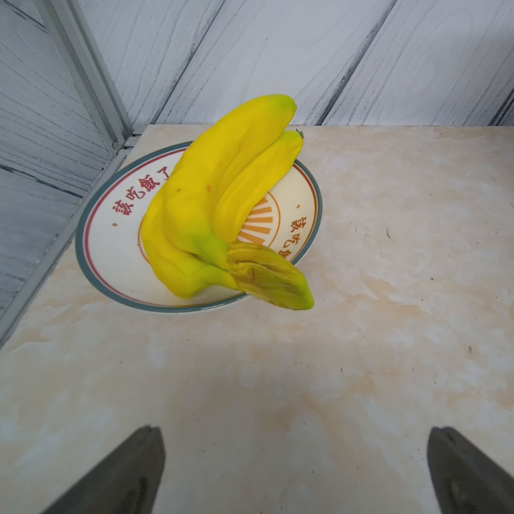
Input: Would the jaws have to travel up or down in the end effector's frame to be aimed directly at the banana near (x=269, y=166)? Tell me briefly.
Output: Go up.
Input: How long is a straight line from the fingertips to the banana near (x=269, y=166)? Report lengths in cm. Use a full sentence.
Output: Right now, the banana near (x=269, y=166) is 20.2 cm from the gripper tips.
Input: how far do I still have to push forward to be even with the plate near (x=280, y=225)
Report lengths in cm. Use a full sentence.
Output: Only counting the approach direction, the plate near (x=280, y=225) is forward of the fingertip plane by 17.5 cm.
